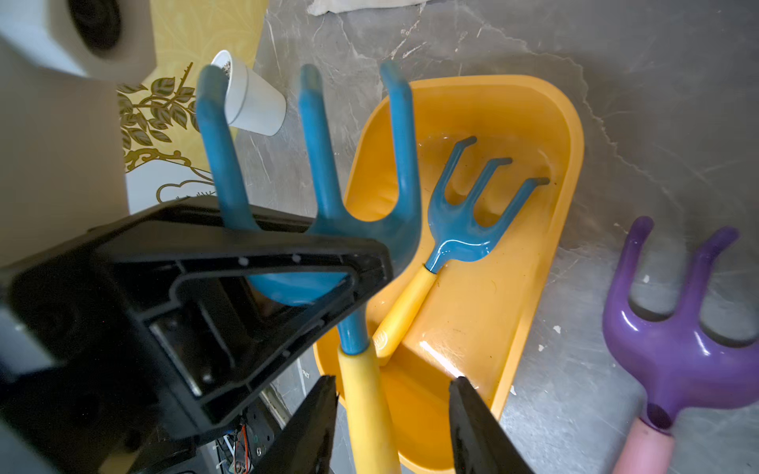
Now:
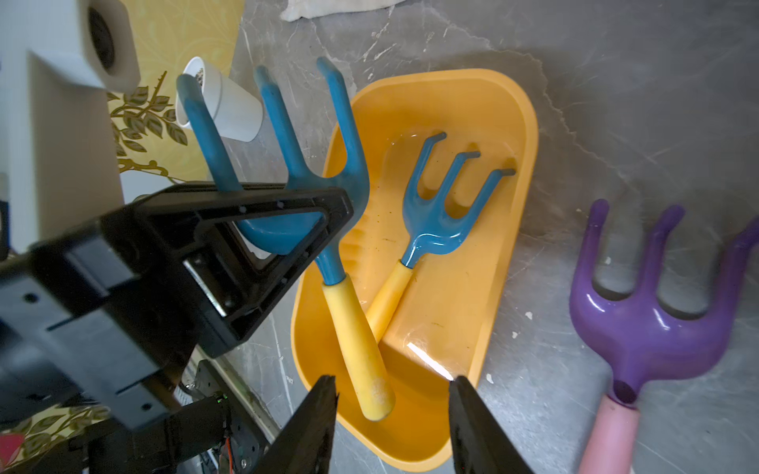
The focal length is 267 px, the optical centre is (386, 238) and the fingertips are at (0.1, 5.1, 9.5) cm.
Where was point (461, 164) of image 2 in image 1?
[492, 170]
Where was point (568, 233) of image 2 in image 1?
[603, 247]
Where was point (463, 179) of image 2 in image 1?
[494, 185]
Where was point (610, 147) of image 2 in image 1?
[655, 160]
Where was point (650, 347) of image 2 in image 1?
[688, 372]
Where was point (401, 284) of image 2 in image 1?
[424, 289]
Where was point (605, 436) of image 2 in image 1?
[636, 460]
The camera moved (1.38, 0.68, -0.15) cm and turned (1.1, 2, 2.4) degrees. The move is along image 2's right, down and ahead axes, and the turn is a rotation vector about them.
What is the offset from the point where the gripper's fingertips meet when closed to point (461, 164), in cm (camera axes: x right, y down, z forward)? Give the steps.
Same point in image 1: (492, 170)
Lens distortion: small
With the camera's turn undone = (492, 170) rotated by (-1.1, -2, -2.4) degrees = (478, 172)
Parallax in x = 478 − 461 = 17 px
Pixels from centre = 478 − 386 = 92 px
Depth = (focal length × move right − pixels from centre × move ahead) / parallax = (267 × 1.38 − 92 × (-0.15)) / 17 = (368.46 − (-13.8)) / 17 = 382.26 / 17 = 22.5 cm
Right of the camera ≈ 6.2 cm
Down from the camera ≈ -5.8 cm
Offset = (right, down, depth) − fingertips = (6.2, -5.8, 22.5) − (0.1, 5.1, 9.5) = (6.1, -10.9, 13.0) cm
Between the fingers? no
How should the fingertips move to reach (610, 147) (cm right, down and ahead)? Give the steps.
Same point in image 1: (655, 160)
Lens distortion: small
With the camera's turn undone = (655, 160) rotated by (-1.1, -2, -2.4) degrees = (632, 157)
Parallax in x = 632 − 610 = 22 px
Pixels from centre = 632 − 386 = 246 px
Depth = (focal length × move right − pixels from centre × move ahead) / parallax = (267 × 1.38 − 246 × (-0.15)) / 22 = (368.46 − (-36.9)) / 22 = 405.36 / 22 = 18.4 cm
Right of the camera ≈ 15.4 cm
Down from the camera ≈ -5.9 cm
Offset = (right, down, depth) − fingertips = (15.4, -5.9, 18.4) − (0.1, 5.1, 9.5) = (15.3, -11.0, 8.9) cm
Between the fingers? no
